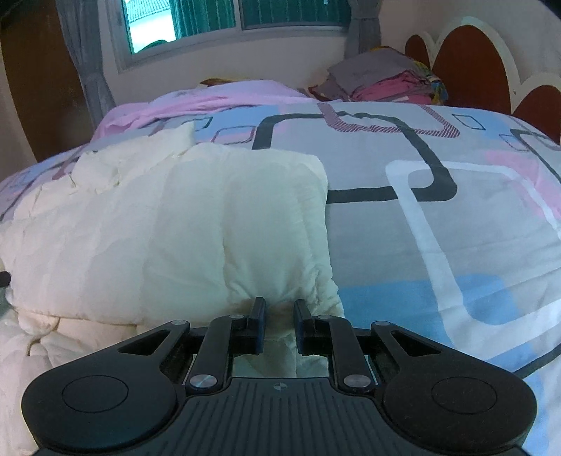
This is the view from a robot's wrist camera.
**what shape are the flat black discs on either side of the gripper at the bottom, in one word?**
round

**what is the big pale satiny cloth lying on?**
it's lying on the bed, on top of the patterned sheet.

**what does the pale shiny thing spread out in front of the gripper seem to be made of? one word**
fabric

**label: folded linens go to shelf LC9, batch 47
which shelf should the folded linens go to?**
the folded linens should go to shelf LC9.

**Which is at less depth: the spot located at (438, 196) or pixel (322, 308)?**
pixel (322, 308)

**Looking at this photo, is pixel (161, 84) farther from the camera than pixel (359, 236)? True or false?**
true

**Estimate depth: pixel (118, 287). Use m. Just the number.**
0.154

